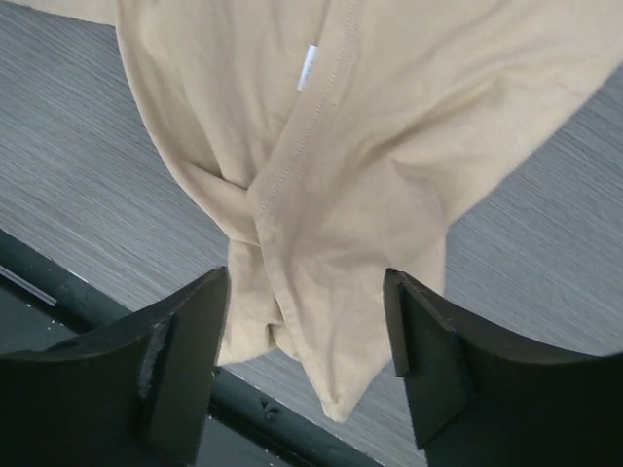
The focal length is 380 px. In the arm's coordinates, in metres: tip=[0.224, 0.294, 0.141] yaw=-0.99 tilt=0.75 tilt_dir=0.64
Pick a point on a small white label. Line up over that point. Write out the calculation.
Small white label: at (312, 49)
Spot straight below the gripper: (316, 242)
Gap right in the picture ≈ -0.004 m
Gap up in the picture ≈ 0.125 m
Picture right, in the arm's axes = (cos(yaw), sin(yaw)) = (cos(-0.99), sin(-0.99)) = (0.549, -0.836)
Picture up, in the arm's axes = (-sin(yaw), cos(yaw)) = (0.836, 0.549)
Move = gap right * picture right + gap up * picture up = -0.004 * (0.549, -0.836) + 0.125 * (0.836, 0.549) = (0.102, 0.072) m
Goal = tip + move = (0.224, 0.294) + (0.102, 0.072) = (0.326, 0.366) m
Length of the move = sqrt(0.102^2 + 0.072^2) = 0.125 m
Lined up before moving (within 0.02 m)? 0.125 >= 0.02, so no
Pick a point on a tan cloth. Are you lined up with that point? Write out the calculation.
Tan cloth: at (336, 182)
Spot straight below the gripper: (316, 242)
Gap right in the picture ≈ 0.012 m
Gap up in the picture ≈ 0.038 m
Picture right, in the arm's axes = (cos(yaw), sin(yaw)) = (cos(-0.99), sin(-0.99)) = (0.549, -0.836)
Picture up, in the arm's axes = (-sin(yaw), cos(yaw)) = (0.836, 0.549)
Move = gap right * picture right + gap up * picture up = 0.012 * (0.549, -0.836) + 0.038 * (0.836, 0.549) = (0.038, 0.011) m
Goal = tip + move = (0.224, 0.294) + (0.038, 0.011) = (0.262, 0.305) m
Length of the move = sqrt(0.038^2 + 0.011^2) = 0.040 m
Lined up (within 0.02 m)? 0.040 >= 0.02, so no
